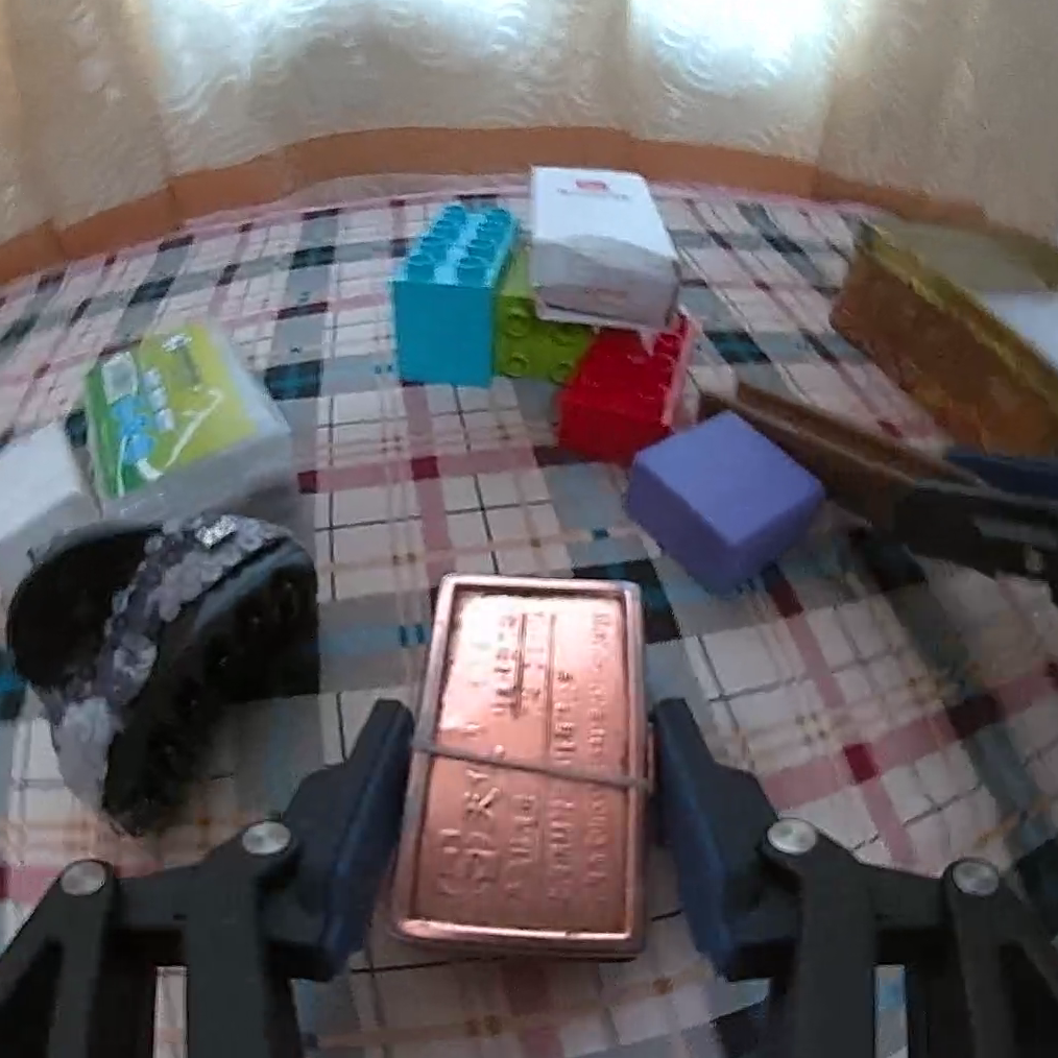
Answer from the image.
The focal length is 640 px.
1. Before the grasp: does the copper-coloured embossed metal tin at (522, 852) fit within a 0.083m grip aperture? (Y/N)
Y
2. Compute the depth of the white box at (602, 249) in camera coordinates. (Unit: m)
0.158m
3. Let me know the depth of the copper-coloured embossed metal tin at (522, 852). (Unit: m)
0.098m
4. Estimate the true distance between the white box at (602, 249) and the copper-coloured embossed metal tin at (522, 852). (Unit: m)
0.147m
